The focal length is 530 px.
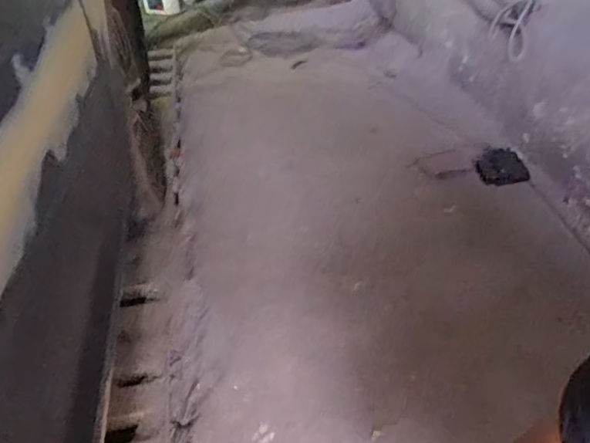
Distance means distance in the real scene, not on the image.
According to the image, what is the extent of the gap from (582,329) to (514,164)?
497mm

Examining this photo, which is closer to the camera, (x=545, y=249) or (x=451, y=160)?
(x=545, y=249)

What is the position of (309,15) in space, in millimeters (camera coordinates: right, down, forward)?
(69, -966, 2464)

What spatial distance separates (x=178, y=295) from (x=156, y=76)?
1.234 metres

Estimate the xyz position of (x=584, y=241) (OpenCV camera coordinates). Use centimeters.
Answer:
(65.6, 4.5, 119.4)

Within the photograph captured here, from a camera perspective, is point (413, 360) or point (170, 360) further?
point (170, 360)

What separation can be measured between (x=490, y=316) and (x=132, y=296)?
798 mm

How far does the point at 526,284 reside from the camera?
1137 mm

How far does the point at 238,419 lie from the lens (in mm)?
870

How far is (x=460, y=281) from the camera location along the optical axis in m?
1.155

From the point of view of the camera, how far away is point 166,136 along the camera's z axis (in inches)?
78.95

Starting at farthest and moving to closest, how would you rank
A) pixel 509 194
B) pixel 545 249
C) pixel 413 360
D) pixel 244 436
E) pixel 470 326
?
pixel 509 194
pixel 545 249
pixel 470 326
pixel 413 360
pixel 244 436

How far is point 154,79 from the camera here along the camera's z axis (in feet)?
6.811

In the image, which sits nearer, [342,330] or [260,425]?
[260,425]

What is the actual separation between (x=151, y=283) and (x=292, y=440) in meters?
0.563

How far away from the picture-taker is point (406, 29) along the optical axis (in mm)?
2176

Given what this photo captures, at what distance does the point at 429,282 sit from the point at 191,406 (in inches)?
21.75

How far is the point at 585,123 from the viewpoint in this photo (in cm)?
118.0

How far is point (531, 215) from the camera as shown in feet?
4.195

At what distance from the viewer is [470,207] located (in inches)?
51.37

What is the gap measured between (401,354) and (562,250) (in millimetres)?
503

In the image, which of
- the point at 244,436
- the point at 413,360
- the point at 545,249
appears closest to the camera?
the point at 244,436

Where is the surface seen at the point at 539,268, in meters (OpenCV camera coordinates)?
(0.541, 0.103, 1.163)
